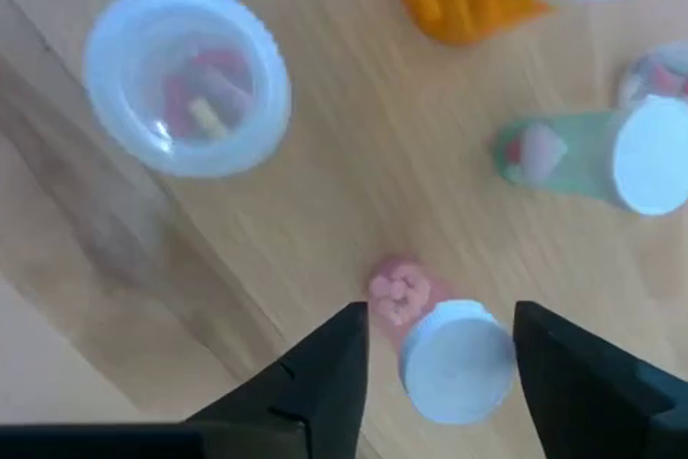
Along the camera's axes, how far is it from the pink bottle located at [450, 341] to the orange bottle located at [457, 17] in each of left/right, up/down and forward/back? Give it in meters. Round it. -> 0.01 metres right, 0.09 metres up and 0.04 metres forward
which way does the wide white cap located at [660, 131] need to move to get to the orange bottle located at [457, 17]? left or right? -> left
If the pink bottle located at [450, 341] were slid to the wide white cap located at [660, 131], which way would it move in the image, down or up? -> up
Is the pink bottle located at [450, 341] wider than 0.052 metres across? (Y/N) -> N
